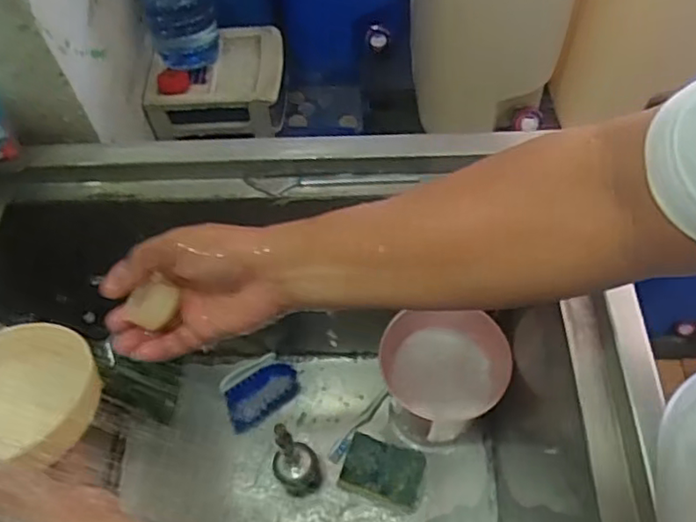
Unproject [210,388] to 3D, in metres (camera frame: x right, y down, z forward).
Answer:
(-0.193, 0.179, 0.872)

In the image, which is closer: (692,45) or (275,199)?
(275,199)

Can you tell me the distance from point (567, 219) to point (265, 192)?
319 millimetres

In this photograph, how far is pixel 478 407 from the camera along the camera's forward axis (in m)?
0.711

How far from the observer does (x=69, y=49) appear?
0.568 metres

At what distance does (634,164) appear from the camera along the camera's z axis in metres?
0.331

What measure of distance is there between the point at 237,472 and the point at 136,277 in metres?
0.493

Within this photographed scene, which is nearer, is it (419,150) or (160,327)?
(160,327)

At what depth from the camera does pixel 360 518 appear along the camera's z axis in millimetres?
797

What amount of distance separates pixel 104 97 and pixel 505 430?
0.636 metres

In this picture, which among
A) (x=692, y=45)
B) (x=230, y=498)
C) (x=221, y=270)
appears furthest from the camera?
(x=230, y=498)

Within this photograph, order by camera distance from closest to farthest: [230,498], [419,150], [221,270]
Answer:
[221,270]
[419,150]
[230,498]

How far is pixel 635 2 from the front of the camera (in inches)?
27.16

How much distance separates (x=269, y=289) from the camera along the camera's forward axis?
408mm

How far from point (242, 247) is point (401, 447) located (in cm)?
51.7

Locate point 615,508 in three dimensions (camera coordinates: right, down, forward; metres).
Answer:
(0.188, 0.173, 0.437)

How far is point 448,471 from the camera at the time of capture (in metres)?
0.819

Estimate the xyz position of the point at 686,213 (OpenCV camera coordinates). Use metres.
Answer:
(0.162, -0.023, 0.299)

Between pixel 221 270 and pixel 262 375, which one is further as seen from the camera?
pixel 262 375

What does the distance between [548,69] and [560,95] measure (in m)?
0.046

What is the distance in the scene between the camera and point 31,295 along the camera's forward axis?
2.039ft

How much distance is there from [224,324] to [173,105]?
415 mm

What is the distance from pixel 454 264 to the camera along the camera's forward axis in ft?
1.225
